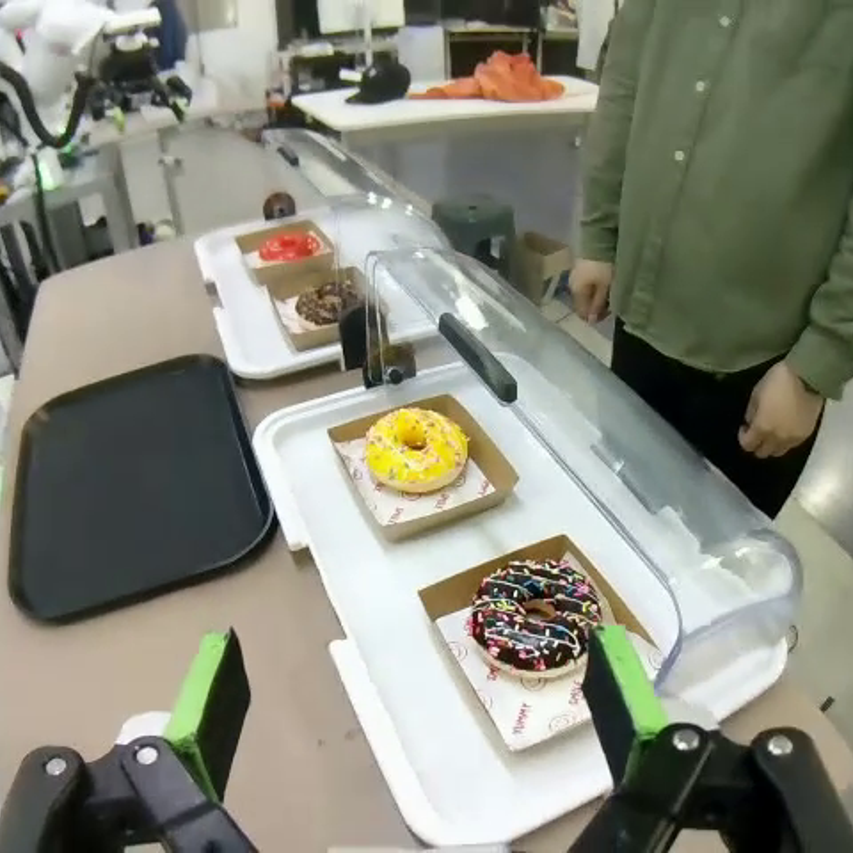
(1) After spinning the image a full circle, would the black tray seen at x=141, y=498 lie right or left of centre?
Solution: left
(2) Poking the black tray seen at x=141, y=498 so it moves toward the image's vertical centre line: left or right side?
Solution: left
